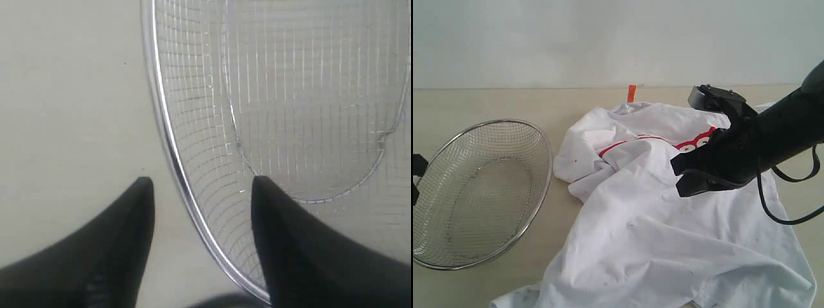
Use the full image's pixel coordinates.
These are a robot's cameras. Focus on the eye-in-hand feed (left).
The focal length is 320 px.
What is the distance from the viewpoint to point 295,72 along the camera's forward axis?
22.0 cm

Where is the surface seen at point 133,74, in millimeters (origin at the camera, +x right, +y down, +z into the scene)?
(-47, -43, 211)

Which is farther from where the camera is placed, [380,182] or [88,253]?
[380,182]

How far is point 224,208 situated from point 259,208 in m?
0.12

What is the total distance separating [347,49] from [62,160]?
8.24 inches

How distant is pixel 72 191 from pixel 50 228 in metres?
0.03

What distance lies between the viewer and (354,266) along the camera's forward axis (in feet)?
0.22

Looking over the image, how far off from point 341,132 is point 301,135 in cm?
3.0

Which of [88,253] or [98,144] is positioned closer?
[88,253]

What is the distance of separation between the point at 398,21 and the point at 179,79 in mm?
158

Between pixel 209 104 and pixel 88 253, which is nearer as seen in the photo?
pixel 88 253

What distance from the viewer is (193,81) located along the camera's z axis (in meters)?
0.21

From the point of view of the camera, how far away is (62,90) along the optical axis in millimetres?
208

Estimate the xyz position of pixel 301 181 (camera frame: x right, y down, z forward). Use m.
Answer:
(0.070, 0.031, 0.230)

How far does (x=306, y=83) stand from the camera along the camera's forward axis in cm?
22.1

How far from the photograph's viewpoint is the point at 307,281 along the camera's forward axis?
0.07 meters

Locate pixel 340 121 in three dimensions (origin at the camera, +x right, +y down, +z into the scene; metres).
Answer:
(0.097, -0.013, 0.227)

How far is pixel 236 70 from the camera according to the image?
0.22 meters

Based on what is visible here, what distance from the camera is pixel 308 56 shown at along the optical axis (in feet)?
0.72

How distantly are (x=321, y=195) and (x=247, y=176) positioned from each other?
5.8cm

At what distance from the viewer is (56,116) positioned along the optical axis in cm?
20.9
